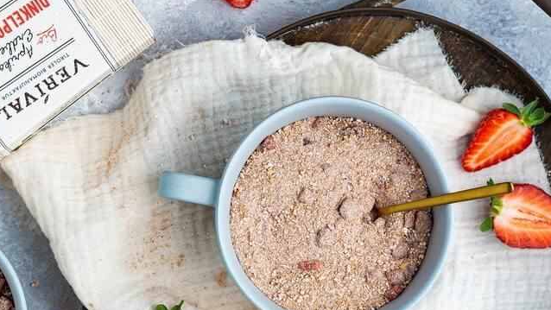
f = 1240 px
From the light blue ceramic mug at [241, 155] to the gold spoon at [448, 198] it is 10 centimeters.
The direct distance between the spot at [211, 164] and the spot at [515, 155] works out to 15 centimeters.
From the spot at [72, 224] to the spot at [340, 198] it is 14 centimeters.
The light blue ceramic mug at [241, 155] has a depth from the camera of 57 centimeters.
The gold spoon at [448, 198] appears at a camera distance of 55 centimeters.
